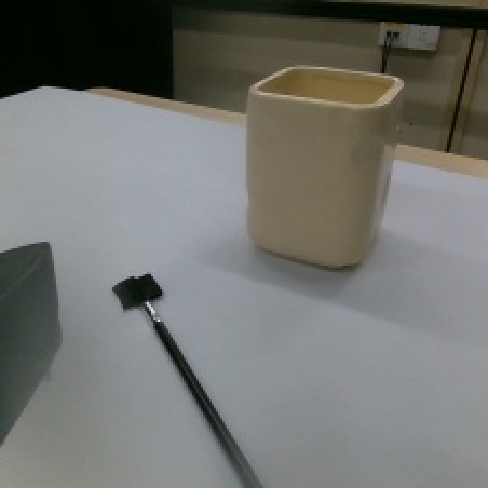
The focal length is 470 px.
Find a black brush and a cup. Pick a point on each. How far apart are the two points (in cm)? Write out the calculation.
Black brush: at (139, 290), depth ≈ 28.2 cm
Cup: at (322, 126), depth ≈ 25.3 cm
Offset across the image ≈ 14.0 cm
Depth offset = 28.2 - 25.3 = 2.9 cm
Distance = √(offset across the image² + depth offset²) = √(14.0² + 2.9²) = 14.3 cm
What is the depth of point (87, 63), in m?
1.229
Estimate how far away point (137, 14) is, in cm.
132.4
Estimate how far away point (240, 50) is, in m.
1.695
